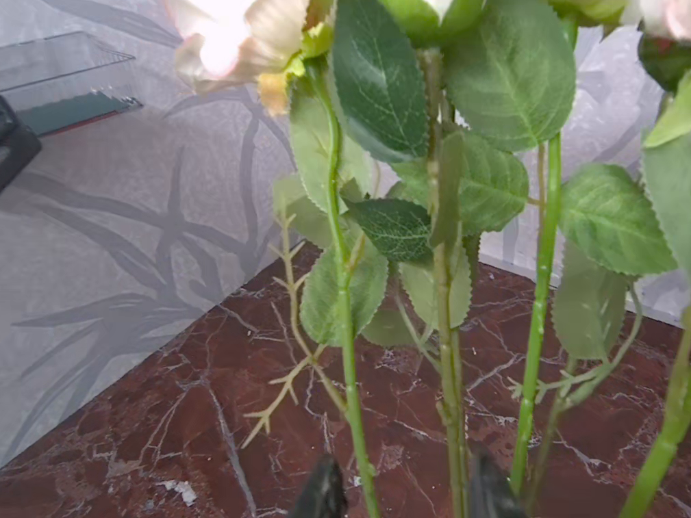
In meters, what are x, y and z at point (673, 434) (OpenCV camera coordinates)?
(0.081, 0.040, 0.109)

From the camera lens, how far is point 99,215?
0.681 metres

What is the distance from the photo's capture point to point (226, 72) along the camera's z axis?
17.8 cm

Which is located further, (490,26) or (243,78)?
(243,78)

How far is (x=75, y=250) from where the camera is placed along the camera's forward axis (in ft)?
2.210

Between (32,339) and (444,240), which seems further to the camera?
(32,339)

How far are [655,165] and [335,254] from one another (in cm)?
12.0

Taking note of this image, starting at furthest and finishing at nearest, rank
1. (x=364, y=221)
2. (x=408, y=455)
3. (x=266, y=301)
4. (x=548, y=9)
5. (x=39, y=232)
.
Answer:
(x=266, y=301) > (x=39, y=232) > (x=408, y=455) > (x=364, y=221) > (x=548, y=9)

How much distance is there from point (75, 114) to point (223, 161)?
0.903 feet

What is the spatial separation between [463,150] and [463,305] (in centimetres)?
5.7

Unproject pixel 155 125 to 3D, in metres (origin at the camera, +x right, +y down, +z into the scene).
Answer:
(-0.272, -0.185, 0.695)

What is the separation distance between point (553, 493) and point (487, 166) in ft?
1.314

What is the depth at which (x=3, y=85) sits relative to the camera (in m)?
0.555

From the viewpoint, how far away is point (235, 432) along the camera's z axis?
1.909 ft

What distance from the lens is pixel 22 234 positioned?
0.625 meters

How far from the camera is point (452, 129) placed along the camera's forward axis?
6.28 inches

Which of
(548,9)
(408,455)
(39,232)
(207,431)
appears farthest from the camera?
(39,232)

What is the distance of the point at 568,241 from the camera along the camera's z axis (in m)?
0.150

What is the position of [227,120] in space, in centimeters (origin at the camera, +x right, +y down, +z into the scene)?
(-19.0, -21.8, 77.3)

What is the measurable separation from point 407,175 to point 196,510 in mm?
478

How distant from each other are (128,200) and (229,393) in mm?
300

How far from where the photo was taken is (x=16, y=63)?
0.559 m

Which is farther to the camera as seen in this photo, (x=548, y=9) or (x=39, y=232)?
(x=39, y=232)
